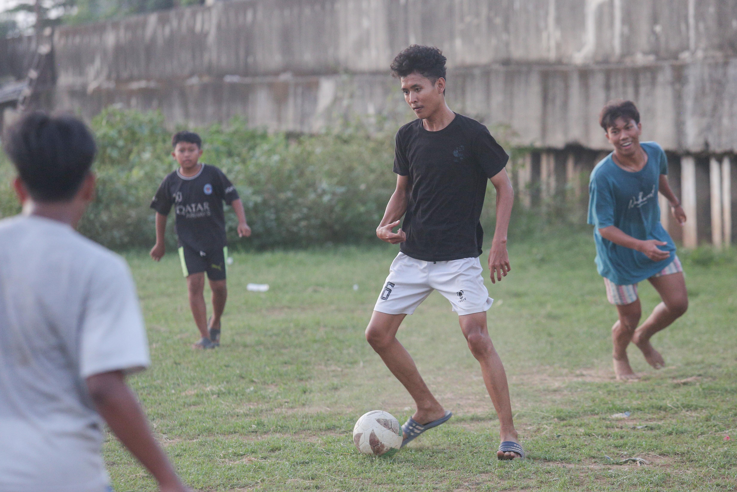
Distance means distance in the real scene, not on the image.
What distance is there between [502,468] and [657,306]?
438 cm

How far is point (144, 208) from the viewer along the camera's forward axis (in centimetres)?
2222

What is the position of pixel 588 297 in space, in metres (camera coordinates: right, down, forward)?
(2.43, 0.57, 16.87)

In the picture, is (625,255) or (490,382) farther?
(625,255)

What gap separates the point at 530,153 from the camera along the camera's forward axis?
995 inches

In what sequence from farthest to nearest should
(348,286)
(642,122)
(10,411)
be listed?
(642,122) > (348,286) > (10,411)

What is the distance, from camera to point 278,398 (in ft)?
34.2

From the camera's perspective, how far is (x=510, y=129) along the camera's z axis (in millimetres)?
24328

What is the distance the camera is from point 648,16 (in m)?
20.8

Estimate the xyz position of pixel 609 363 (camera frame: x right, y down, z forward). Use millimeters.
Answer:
(1937, 946, 12258)

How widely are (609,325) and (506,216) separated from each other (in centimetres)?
649

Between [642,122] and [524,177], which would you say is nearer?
[642,122]

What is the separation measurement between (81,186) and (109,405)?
64 centimetres

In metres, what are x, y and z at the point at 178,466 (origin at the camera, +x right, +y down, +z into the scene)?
(-1.00, 1.16, 7.99)

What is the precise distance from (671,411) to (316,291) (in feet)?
26.8

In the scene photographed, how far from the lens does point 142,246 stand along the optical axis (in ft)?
73.9

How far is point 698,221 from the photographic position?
2056 centimetres

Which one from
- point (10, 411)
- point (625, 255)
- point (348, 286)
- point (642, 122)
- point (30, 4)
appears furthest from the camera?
point (30, 4)

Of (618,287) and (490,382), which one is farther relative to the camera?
(618,287)

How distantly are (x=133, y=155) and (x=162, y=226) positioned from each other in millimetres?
12860

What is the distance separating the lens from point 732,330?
45.8 feet

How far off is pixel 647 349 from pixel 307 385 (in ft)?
8.80

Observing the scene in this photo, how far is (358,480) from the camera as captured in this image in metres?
7.70
